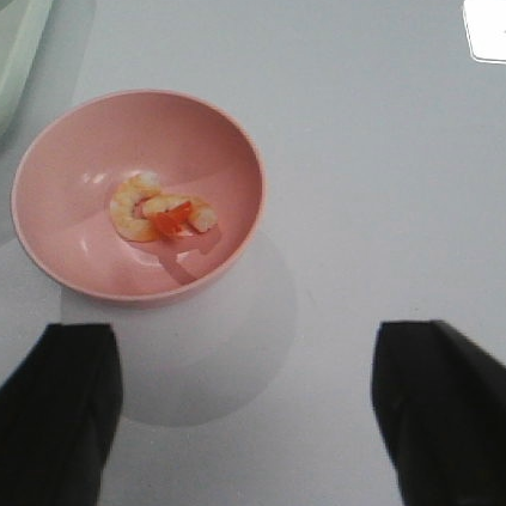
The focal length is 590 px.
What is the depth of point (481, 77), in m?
0.442
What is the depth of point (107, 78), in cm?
43.3
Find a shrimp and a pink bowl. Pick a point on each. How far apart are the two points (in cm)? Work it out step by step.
Shrimp: at (142, 186), depth ~ 35.8 cm
Pink bowl: at (171, 134), depth ~ 36.0 cm
Offset across the image ~ 3.6 cm
Depth offset = 36.0 - 35.8 = 0.2 cm
Distance = sqrt(offset across the image**2 + depth offset**2) = sqrt(3.6**2 + 0.2**2) = 3.6 cm
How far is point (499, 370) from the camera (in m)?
0.090
